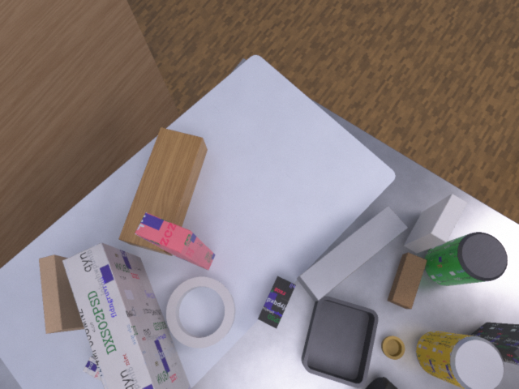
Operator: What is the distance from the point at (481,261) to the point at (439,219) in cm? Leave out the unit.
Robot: 7.4
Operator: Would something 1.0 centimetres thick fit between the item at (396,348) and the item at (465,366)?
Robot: Yes
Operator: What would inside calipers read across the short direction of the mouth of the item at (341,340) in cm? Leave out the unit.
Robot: 8.1
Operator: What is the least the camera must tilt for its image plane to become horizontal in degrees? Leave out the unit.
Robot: 17
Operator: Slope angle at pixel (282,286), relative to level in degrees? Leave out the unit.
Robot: 0
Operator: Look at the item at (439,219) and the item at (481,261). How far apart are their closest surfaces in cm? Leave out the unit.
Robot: 1.3
